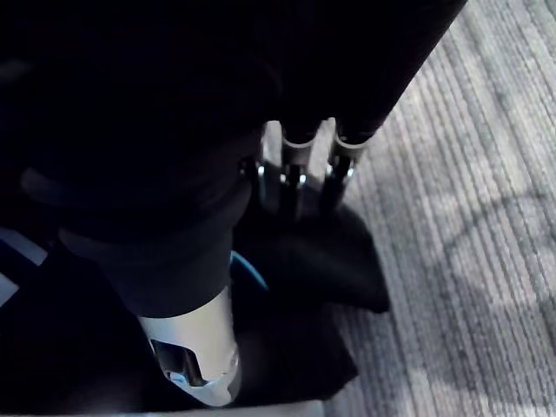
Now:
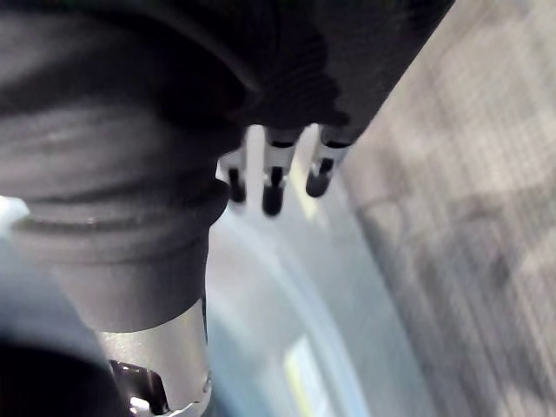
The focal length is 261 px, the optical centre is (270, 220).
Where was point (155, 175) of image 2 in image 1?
on the gripper
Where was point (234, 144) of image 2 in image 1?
on the gripper
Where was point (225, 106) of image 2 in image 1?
on the gripper
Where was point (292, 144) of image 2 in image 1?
on the gripper
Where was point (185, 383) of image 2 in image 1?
on the gripper
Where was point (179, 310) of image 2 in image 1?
on the gripper
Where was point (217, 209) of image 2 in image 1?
on the gripper
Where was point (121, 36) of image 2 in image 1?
on the gripper
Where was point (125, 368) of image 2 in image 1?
on the gripper
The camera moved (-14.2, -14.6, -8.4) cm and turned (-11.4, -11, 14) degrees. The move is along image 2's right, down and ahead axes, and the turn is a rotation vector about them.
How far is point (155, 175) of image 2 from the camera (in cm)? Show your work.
Same point in image 1: it moves with the camera, so can't triangulate
Depth ~ 5.1 cm
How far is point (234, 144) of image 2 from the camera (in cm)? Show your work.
Same point in image 1: it moves with the camera, so can't triangulate
Depth ~ 6.6 cm
